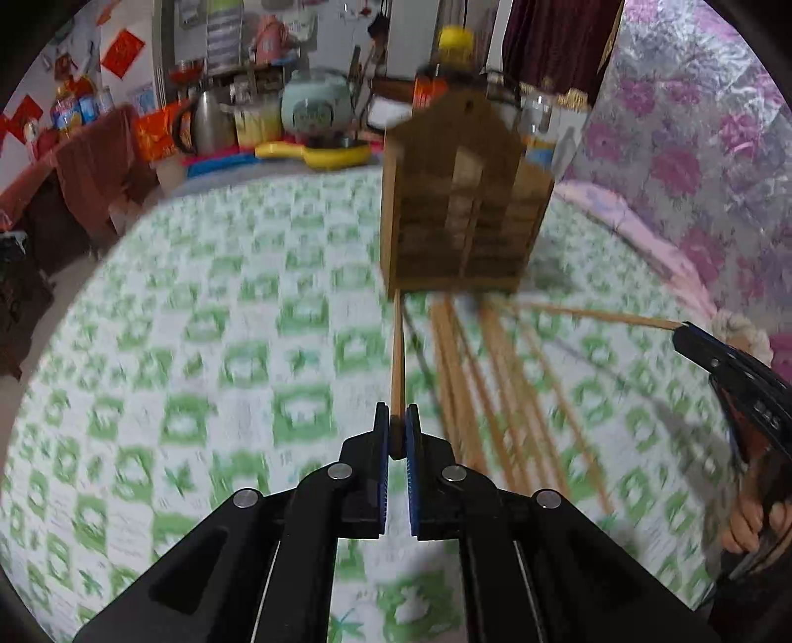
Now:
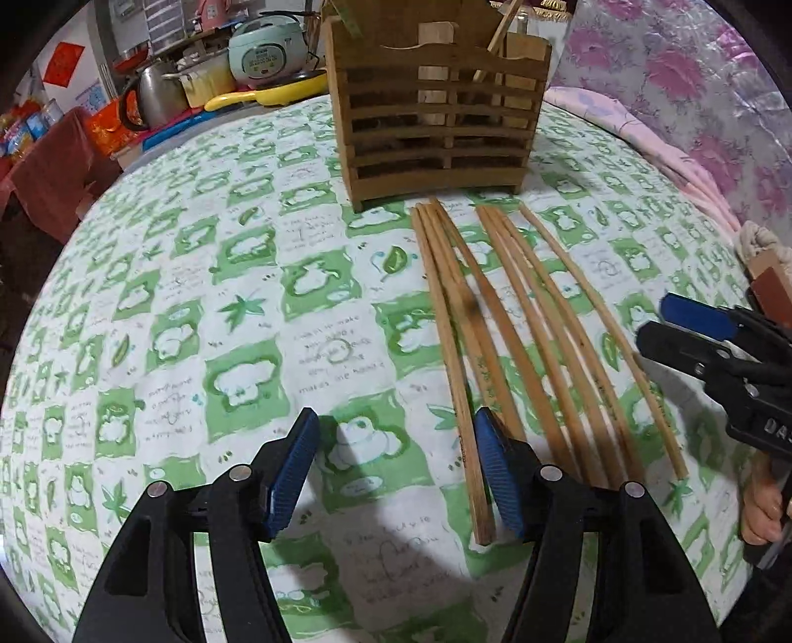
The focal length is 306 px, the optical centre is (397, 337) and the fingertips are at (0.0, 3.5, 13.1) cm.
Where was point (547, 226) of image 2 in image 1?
[529, 326]
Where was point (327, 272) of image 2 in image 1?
[367, 343]
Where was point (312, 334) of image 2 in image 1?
[355, 386]
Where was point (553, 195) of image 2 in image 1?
[540, 297]
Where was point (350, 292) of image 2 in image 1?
[383, 361]
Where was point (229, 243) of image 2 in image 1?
[291, 302]
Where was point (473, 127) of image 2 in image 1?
[485, 246]
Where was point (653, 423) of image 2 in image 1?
[586, 472]
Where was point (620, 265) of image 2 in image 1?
[583, 356]
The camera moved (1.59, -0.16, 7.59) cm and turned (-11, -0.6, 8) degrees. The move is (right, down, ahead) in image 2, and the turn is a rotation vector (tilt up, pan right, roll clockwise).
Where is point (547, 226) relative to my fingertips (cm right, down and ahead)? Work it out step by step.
Same point in image 1: (529, 326)
Lens distortion: too large to triangulate
Estimated depth ≈ 19.4 cm
Right of the camera ≈ 11.0 cm
Down from the camera ≈ -8.1 cm
From the fingertips = (right, down, depth) - fingertips = (11.0, -8.1, 19.4) - (0.0, 3.5, 13.1) = (11.0, -11.6, 6.3) cm
Is that point where the fingertips would close? no
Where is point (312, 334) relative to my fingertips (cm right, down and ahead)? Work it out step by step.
Same point in image 1: (355, 386)
Lens distortion: small
Without the rotation = (355, 386) rotated by (11, 0.6, -8) degrees = (362, 332)
Shift in x = 362 - 312 = 50 px
Pixels from centre = 362 - 397 = -35 px
Depth = (focal length * move right - pixels from centre * move ahead) / shift = (306 * 1.59 - (-35) * 7.59) / 50 = (486.54 - (-265.65)) / 50 = 752.19 / 50 = 15.0 cm
Right of the camera = (x - centre x) * depth / focal length = (312 - 397) * 15.0 / 306 = -4.2 cm
Down from the camera = (y - centre y) * depth / focal length = (334 - 337) * 15.0 / 306 = -0.1 cm
From the fingertips = (right, down, depth) - fingertips = (-4.2, -0.1, 15.0) - (0.0, 3.5, 13.1) = (-4.2, -3.6, 1.9) cm
Is that point where the fingertips would close? no
